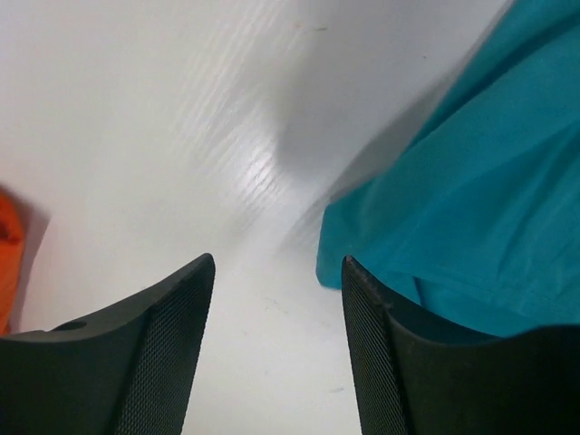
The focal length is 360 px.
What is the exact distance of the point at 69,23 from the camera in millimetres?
190

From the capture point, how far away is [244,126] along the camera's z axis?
0.655ft

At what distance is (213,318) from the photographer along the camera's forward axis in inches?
10.55

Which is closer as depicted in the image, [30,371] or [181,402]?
[30,371]

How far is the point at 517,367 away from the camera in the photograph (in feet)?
0.13

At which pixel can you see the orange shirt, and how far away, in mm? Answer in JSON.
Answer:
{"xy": [7, 255], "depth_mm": 229}

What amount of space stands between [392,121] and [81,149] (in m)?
0.19

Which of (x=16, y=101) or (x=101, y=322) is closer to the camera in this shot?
(x=101, y=322)

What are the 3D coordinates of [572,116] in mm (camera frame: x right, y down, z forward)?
(121, -45, 151)

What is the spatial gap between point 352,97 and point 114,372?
0.16m

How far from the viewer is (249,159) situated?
20.8 centimetres

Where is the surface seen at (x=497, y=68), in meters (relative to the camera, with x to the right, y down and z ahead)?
(0.096, -0.071, 0.164)

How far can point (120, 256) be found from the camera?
25.5 centimetres

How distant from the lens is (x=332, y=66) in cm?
17.9

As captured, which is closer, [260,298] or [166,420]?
[166,420]

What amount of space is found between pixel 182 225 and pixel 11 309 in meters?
0.17

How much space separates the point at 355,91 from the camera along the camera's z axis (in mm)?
183

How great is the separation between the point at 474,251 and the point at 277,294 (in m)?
0.13
